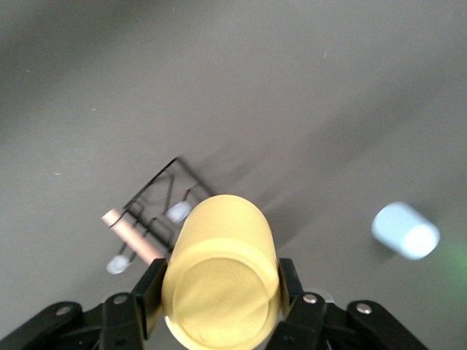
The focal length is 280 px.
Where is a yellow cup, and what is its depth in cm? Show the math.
Location: (222, 273)
Opposite edges: (166, 272), (277, 272)
Size in the image = 277 − 166 = 111 px
Actual size ≈ 5.3 cm
Depth = focal length × actual size ÷ size in the image = 280 × 5.3 ÷ 111 = 13.4 cm
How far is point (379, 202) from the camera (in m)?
0.528
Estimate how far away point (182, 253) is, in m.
0.136
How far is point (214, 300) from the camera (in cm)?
13.1
